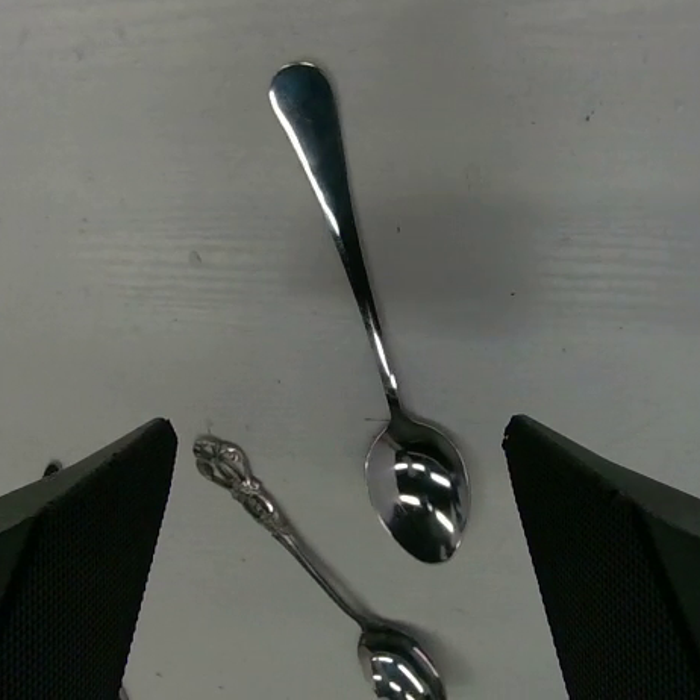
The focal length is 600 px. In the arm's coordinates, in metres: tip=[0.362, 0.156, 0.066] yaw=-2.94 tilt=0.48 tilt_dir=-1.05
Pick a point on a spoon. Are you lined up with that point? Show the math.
Spoon: pixel (417, 479)
Spot straight below the gripper: (367, 338)
Error right in the image ~ 0.019 m
Error up in the image ~ -0.046 m
Image right, in the arm's axes = (cos(yaw), sin(yaw)) = (cos(-2.94), sin(-2.94)) = (-0.980, -0.200)
Image up, in the arm's axes = (-sin(yaw), cos(yaw)) = (0.200, -0.980)
Move = error right * image right + error up * image up = 0.019 * (-0.980, -0.200) + (-0.046) * (0.200, -0.980) = (-0.028, 0.041) m
Target = tip + move = (0.362, 0.156) + (-0.028, 0.041) = (0.334, 0.197) m
Distance to move = sqrt((-0.028)**2 + 0.041**2) = 0.050 m
Lined up (within 0.02 m)? 0.050 >= 0.02, so no
